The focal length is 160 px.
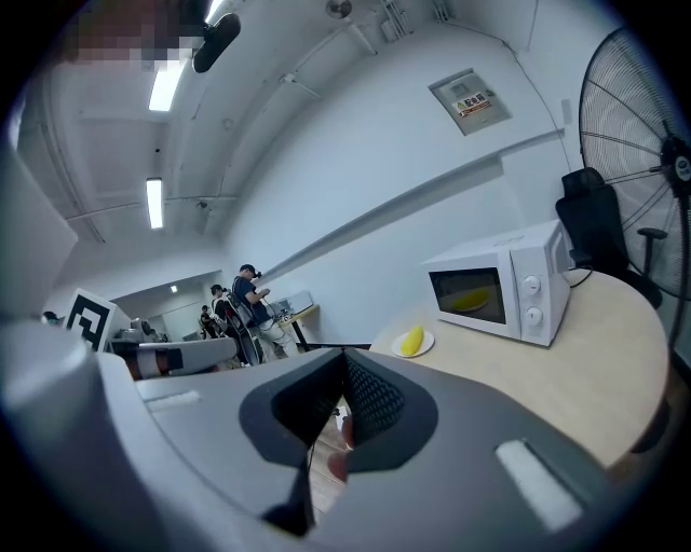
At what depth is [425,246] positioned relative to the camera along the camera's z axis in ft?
4.350

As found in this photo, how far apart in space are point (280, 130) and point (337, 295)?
235.5cm

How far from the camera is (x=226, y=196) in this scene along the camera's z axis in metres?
2.429

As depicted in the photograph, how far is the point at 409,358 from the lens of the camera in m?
0.470

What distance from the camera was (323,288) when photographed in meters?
2.106

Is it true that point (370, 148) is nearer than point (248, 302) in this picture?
Yes

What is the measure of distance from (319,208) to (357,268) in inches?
30.52

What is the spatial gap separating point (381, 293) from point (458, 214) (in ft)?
3.382

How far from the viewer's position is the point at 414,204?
129.8 centimetres

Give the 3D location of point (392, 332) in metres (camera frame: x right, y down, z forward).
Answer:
(0.201, 0.276, 0.675)

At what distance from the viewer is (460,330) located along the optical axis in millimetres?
478

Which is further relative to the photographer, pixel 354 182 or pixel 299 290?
pixel 299 290

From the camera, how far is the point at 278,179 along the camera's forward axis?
76.50 inches

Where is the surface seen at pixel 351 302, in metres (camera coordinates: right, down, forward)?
(0.056, 0.387, 1.904)

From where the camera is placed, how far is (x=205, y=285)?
11.306 ft

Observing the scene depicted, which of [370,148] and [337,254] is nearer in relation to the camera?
[370,148]

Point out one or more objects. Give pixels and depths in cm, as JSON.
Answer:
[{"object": "cob", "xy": [410, 342], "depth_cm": 49.9}]

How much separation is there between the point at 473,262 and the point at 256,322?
190.5 cm
